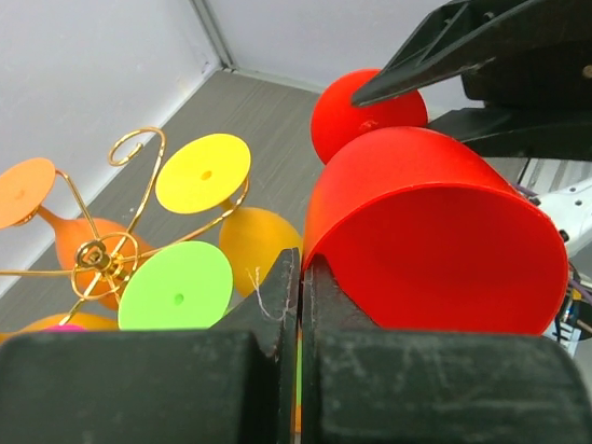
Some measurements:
Of point (149, 152) and point (271, 177), the one sitting further away is point (149, 152).
A straight line from point (271, 177) to point (450, 29) would be five hundred fifty-seven millimetres long.
Point (149, 152) and point (389, 292) are eight hundred twelve millimetres apart.
Of point (245, 410) and point (580, 30), the more distant from the viewpoint is point (580, 30).
Measured from the camera, point (4, 116) is seven hundred three millimetres away.
